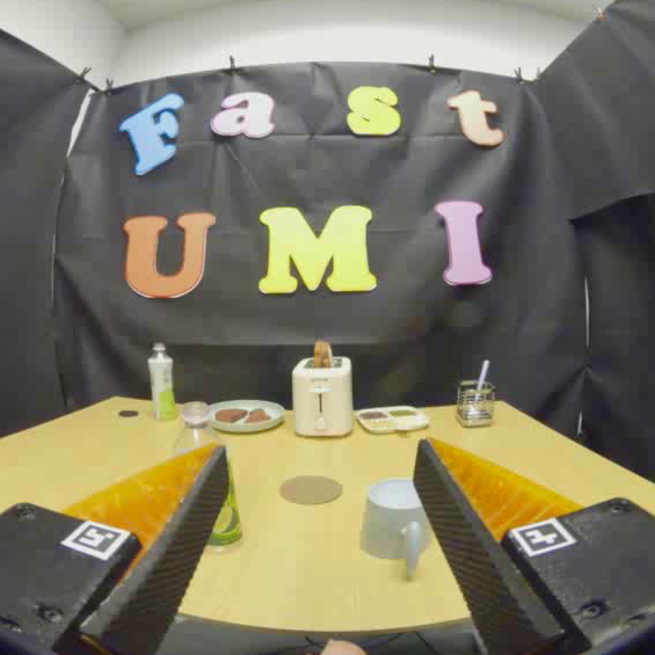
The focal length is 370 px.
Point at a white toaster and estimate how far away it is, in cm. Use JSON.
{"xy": [322, 397], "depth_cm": 75.6}
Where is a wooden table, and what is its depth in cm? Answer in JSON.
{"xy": [291, 568], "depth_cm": 28.9}
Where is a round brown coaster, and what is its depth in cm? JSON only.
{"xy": [311, 489], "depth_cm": 50.2}
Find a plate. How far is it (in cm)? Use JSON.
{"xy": [247, 415], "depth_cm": 86.8}
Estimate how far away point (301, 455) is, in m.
0.661
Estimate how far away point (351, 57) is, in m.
1.220
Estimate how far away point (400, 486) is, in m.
0.351
